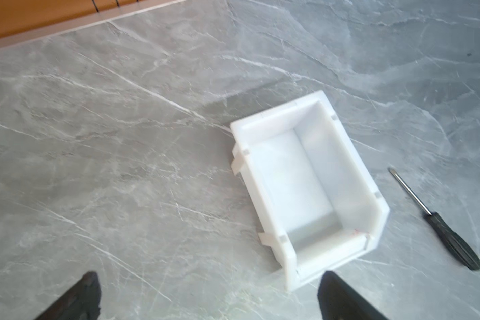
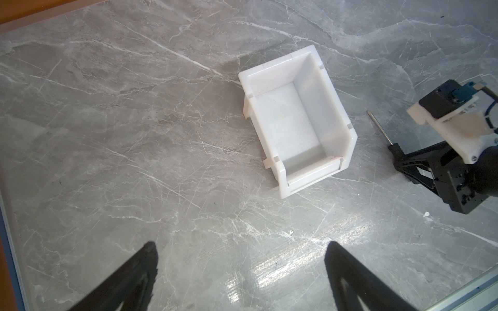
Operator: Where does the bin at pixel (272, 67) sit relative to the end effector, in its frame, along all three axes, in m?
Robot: Move 0.040 m right, 0.077 m up and 0.216 m forward.
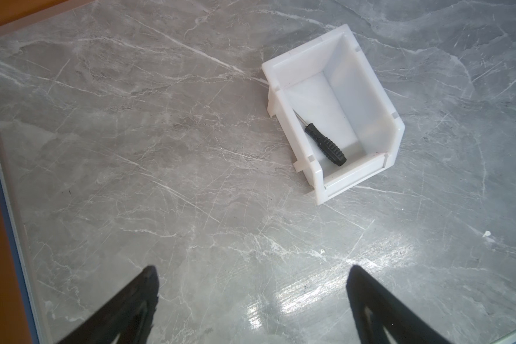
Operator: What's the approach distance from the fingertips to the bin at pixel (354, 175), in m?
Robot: 0.164 m.
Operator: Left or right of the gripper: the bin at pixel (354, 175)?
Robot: Right, judging by the image.
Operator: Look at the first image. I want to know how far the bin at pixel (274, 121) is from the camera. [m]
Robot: Around 0.275 m.
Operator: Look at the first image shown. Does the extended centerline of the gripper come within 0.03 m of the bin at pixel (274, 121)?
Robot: no
